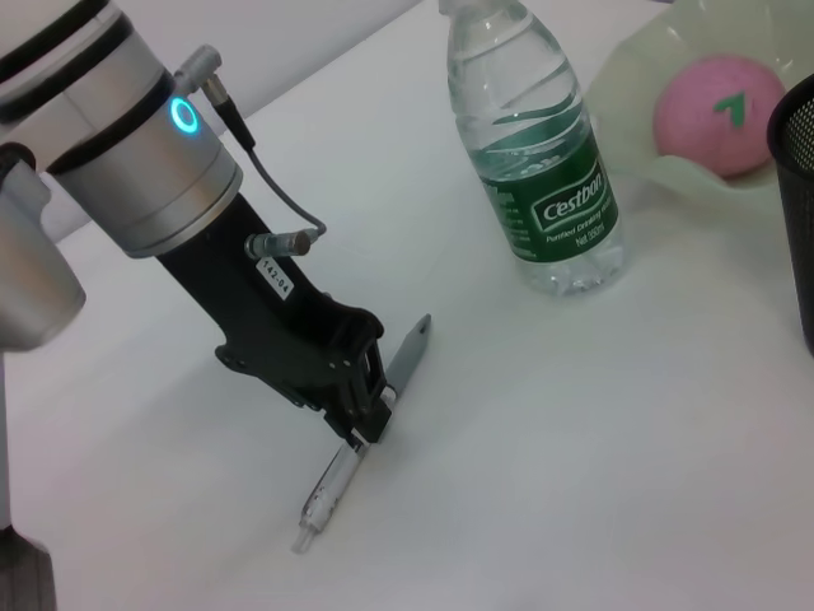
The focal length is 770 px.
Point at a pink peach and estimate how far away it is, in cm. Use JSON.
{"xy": [719, 113], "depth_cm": 39.1}
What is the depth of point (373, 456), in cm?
38.7
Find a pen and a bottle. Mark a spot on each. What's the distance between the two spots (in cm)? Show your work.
Pen: pixel (333, 491), depth ≈ 37.0 cm
Bottle: pixel (534, 154), depth ≈ 35.1 cm
Offset across the image ≈ 18.3 cm
Depth offset = 37.0 − 35.1 = 1.9 cm
Straight-line distance = √(offset across the image² + depth offset²) = √(18.3² + 1.9²) = 18.4 cm
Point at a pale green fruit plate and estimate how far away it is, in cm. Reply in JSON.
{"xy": [659, 85], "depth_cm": 45.3}
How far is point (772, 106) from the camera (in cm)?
38.5
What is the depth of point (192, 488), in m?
0.428
